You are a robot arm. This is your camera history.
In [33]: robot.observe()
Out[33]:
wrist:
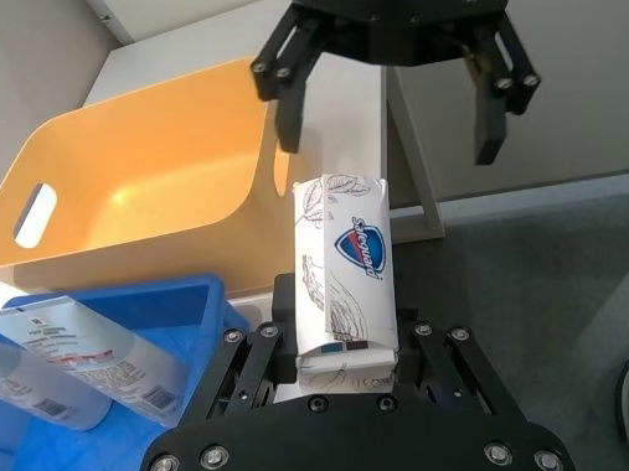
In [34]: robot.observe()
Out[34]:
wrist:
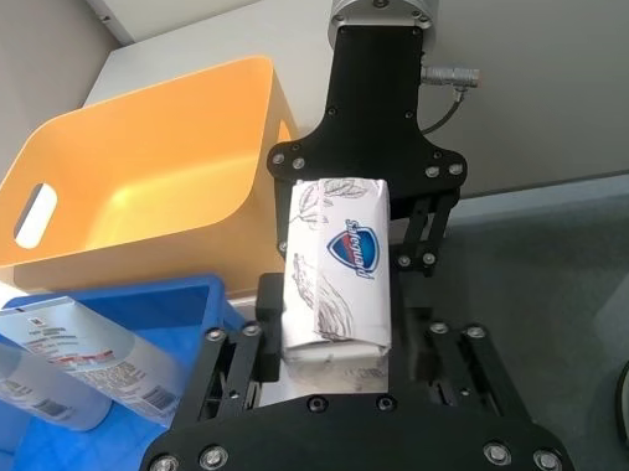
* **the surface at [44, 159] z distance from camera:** 0.596 metres
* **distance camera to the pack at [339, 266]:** 0.149 metres
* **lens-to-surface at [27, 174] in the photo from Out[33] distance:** 0.576 metres
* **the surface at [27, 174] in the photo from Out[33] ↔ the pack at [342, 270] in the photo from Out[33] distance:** 0.556 metres
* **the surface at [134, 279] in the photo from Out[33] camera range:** 0.459 metres
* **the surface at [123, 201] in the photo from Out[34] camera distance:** 0.668 metres
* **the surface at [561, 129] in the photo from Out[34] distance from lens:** 1.122 metres
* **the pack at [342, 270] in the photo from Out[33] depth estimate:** 0.149 metres
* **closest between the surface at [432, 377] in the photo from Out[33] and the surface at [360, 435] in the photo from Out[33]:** The surface at [360, 435] in the photo from Out[33]
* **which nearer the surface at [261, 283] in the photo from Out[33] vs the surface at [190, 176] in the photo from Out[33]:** The surface at [261, 283] in the photo from Out[33]
